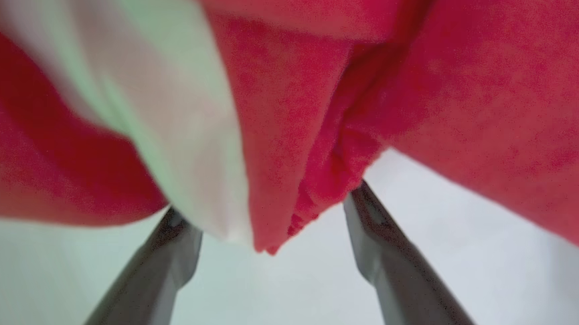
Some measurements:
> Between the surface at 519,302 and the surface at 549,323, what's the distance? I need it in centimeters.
roughly 2.0 cm
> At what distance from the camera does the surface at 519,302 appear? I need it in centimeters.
roughly 16.1 cm
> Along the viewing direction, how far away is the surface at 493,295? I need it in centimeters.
roughly 16.0 cm
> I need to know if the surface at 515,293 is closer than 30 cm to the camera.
yep
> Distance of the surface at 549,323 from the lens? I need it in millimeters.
roughly 162 mm
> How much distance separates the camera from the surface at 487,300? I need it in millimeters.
roughly 160 mm
